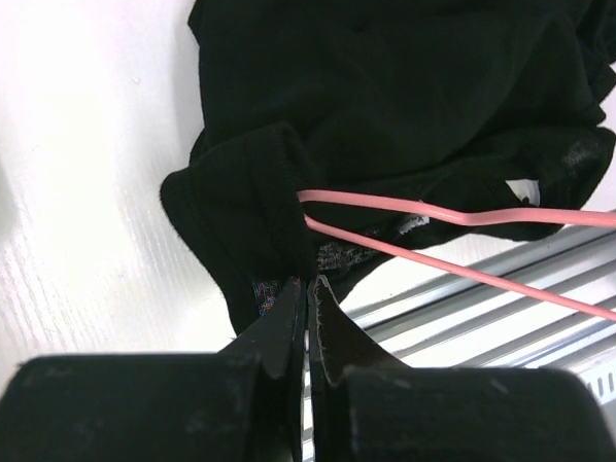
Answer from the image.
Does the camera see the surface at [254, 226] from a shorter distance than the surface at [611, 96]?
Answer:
yes
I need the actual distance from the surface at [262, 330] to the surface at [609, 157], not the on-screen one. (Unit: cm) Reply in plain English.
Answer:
Measured point to point, the surface at [262, 330] and the surface at [609, 157] are 25.8 centimeters apart.
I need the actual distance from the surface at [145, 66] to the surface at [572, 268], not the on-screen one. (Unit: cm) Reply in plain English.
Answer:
The distance from the surface at [145, 66] to the surface at [572, 268] is 32.9 centimeters.
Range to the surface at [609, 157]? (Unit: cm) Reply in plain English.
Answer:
From the viewpoint of this photo, the surface at [609, 157] is 24.6 centimeters away.
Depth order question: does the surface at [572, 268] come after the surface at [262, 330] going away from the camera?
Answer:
yes
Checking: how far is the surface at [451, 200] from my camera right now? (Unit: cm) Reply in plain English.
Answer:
The scene depth at the surface at [451, 200] is 25.3 centimeters.
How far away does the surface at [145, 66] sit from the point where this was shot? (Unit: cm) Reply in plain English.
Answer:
The camera sees the surface at [145, 66] at a depth of 21.5 centimeters.
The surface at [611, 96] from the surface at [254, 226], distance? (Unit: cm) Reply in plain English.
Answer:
From the surface at [611, 96] to the surface at [254, 226] it is 29.7 centimeters.
